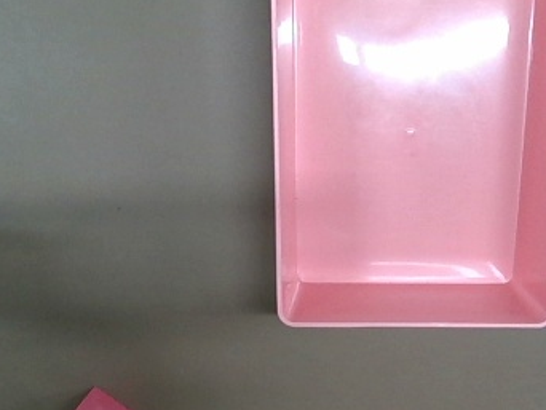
Which is the closer of the two, the spot at column 537, row 66 or the spot at column 16, row 286?
The spot at column 537, row 66

How far off is the spot at column 348, row 27 from whoever took this picture?
Approx. 584 millimeters

Does the spot at column 163, row 94 lie beyond 1000 millimeters of the camera? True or false?
False

Estimate the camera's range to the spot at column 383, row 367.
Approx. 640 millimeters

how far is it the spot at column 348, row 27 to the spot at column 16, row 286
Approx. 429 millimeters

